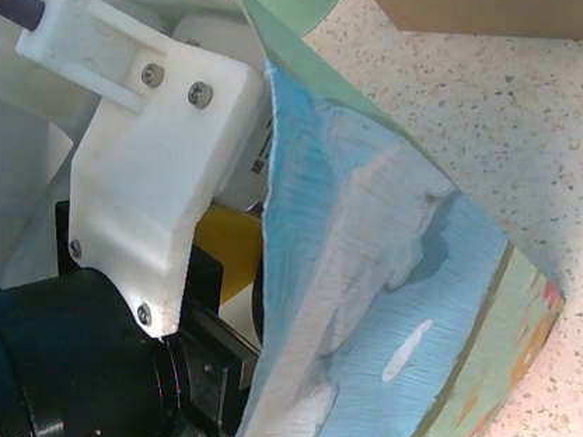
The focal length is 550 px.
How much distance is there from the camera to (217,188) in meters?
0.126

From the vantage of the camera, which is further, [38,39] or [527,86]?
[527,86]

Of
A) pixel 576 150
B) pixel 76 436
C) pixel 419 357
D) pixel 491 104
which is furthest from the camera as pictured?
pixel 491 104

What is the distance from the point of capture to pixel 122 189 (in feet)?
0.442

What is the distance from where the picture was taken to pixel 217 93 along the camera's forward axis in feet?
0.402

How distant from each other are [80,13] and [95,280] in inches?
2.62

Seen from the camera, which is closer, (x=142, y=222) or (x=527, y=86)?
(x=142, y=222)

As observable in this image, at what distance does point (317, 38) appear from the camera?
40.5 centimetres

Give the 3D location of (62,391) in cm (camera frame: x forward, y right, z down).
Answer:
(12.1, -5.3, 4.0)

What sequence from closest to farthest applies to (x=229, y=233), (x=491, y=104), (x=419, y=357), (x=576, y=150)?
(x=419, y=357) < (x=229, y=233) < (x=576, y=150) < (x=491, y=104)

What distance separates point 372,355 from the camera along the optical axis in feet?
0.457

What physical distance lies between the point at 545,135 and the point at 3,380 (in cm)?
29.3

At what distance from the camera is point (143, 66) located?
137 millimetres

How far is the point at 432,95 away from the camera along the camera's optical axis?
0.351 metres

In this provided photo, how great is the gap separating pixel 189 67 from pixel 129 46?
1.9 cm

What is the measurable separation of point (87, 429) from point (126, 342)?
23mm

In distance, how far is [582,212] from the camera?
11.60 inches

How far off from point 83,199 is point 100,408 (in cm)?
5.6

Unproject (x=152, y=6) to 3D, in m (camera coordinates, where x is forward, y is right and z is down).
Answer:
(0.141, -0.035, -0.053)

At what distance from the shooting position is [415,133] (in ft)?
1.154

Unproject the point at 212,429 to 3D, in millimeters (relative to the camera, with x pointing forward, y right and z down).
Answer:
(139, -21, 56)

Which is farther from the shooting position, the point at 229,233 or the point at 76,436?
the point at 229,233

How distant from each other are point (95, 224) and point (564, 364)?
0.248 m
